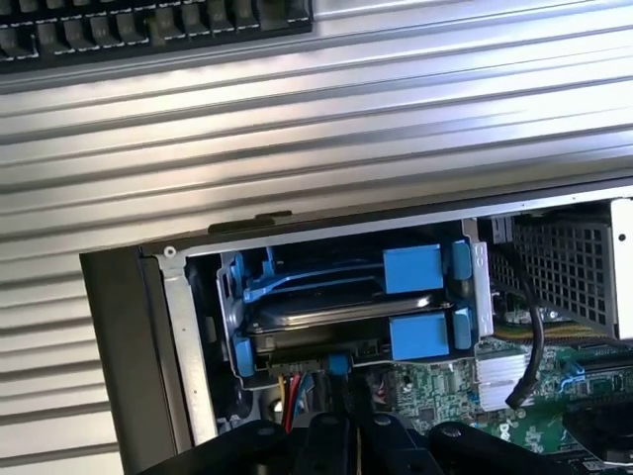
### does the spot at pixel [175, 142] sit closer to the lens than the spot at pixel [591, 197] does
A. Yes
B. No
B

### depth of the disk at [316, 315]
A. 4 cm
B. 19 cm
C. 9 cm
B

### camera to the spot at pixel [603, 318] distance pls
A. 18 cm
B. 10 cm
A

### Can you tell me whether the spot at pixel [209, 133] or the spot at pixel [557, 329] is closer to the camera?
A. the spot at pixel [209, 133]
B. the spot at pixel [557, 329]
B

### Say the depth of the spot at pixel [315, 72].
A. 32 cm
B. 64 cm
A

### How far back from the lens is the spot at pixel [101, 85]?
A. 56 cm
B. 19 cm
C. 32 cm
C

